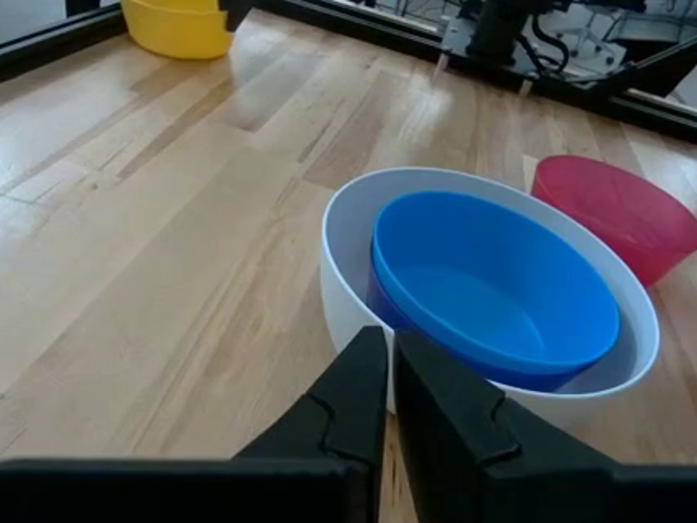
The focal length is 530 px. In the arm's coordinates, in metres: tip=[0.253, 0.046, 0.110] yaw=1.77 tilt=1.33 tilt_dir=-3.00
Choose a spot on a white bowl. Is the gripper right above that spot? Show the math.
White bowl: pixel (346, 289)
Where the gripper would land: below the picture
Gap right in the picture ≈ 0.000 m
Gap up in the picture ≈ 0.087 m
Picture right, in the arm's axes = (cos(yaw), sin(yaw)) = (cos(1.77), sin(1.77)) = (-0.198, 0.980)
Picture up, in the arm's axes = (-sin(yaw), cos(yaw)) = (-0.980, -0.198)
Move = gap right × picture right + gap up × picture up = 0.000 × (-0.198, 0.980) + 0.087 × (-0.980, -0.198) = (-0.085, -0.017) m
New position = tip + move = (0.253, 0.046) + (-0.085, -0.017) = (0.168, 0.029) m
Length of the move = √((-0.085)² + (-0.017)²) = 0.087 m
Lined up (within 0.02 m)? 0.087 ≥ 0.02, so no
